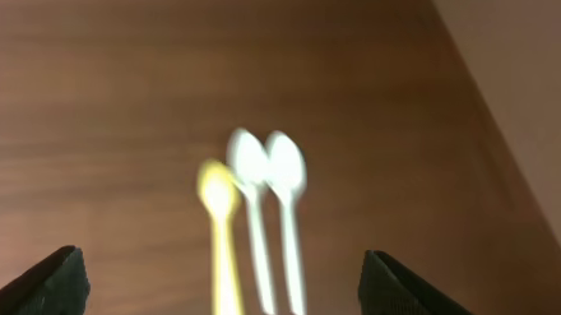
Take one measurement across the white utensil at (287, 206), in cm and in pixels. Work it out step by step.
Actual span ≈ 16.3 cm
Opposite edges: (285, 134), (292, 311)
Apparent span = √((292 - 285)² + (311 - 134)²) = 177 px
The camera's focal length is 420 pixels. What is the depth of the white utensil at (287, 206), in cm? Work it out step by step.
Depth = focal length × actual span / apparent span = 420 × 16.3 / 177 = 38.7 cm
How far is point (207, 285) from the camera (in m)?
0.36
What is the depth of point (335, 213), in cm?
41.1
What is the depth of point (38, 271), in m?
0.08
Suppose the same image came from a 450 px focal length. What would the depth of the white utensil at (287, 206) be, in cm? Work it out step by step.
Depth = focal length × actual span / apparent span = 450 × 16.3 / 177 = 41.4 cm
